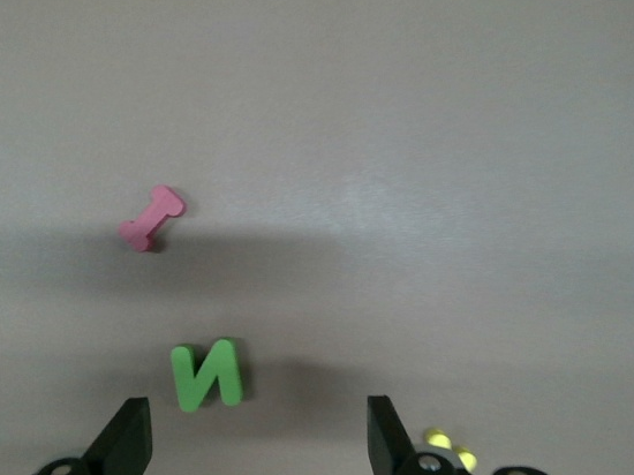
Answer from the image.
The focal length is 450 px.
<question>Robot self-check: advance 3 centimeters in gripper direction; still short of the green letter at (220, 366)?
(a) Yes
(b) No</question>
<answer>a</answer>
<question>Measure the sideways offset of the green letter at (220, 366) from the jaws.
(a) right: 2.1 centimeters
(b) left: 2.1 centimeters</question>
<answer>b</answer>
